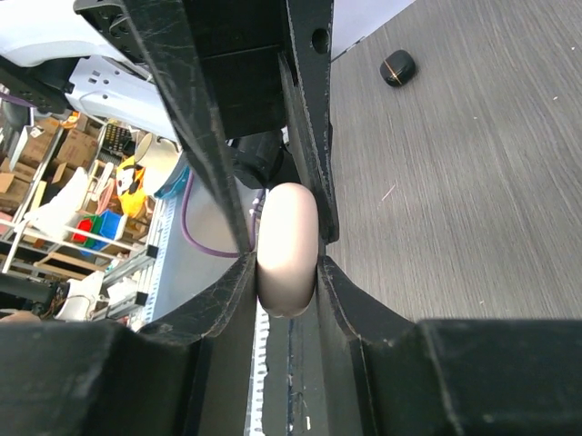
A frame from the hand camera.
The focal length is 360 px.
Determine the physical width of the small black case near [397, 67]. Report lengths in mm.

45 millimetres

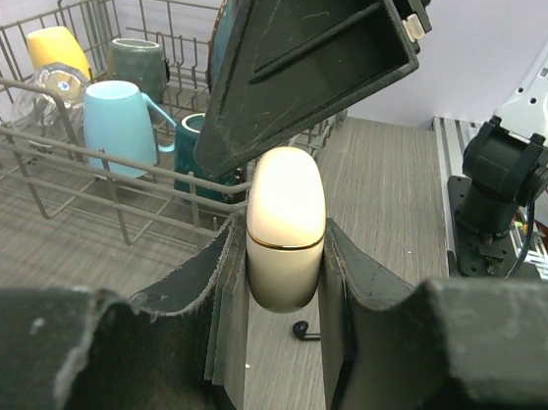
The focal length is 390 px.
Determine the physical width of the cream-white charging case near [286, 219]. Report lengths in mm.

21 millimetres

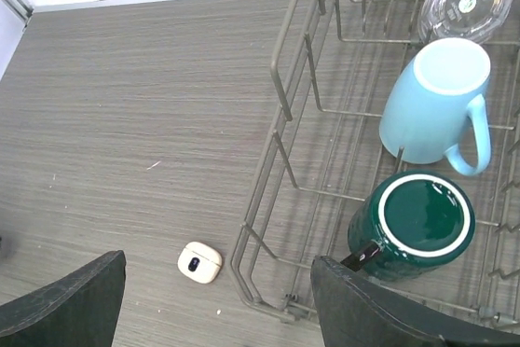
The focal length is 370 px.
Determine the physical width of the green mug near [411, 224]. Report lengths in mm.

110 millimetres

